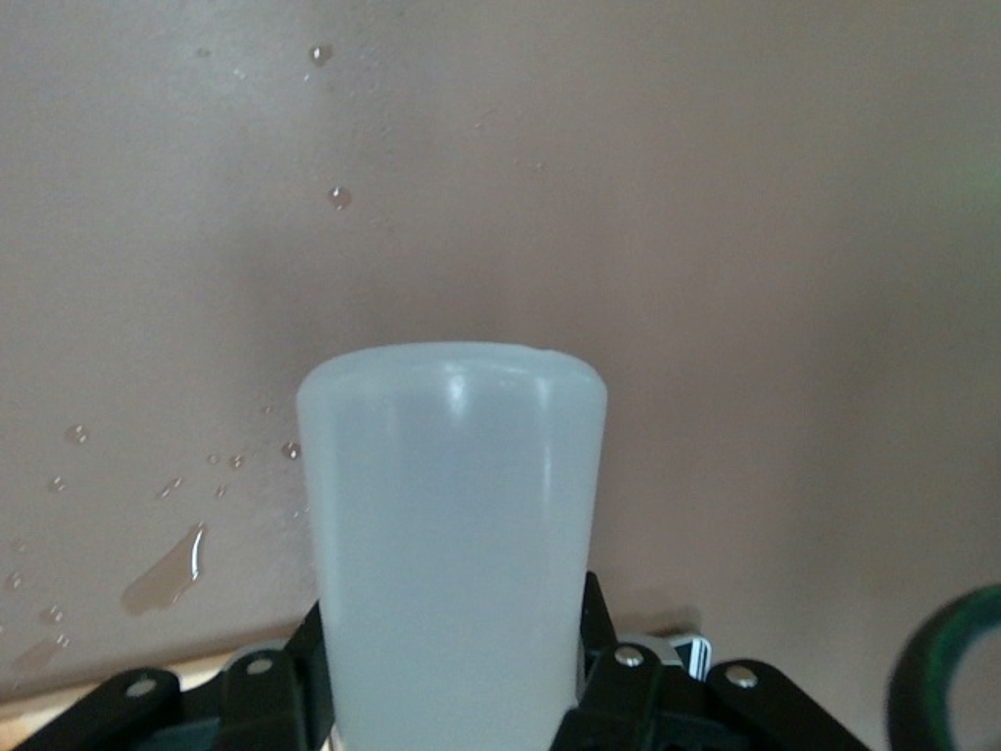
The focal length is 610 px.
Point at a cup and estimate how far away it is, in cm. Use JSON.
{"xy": [449, 454], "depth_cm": 11.9}
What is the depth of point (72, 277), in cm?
28.8
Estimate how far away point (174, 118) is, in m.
0.279
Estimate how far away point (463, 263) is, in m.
0.344
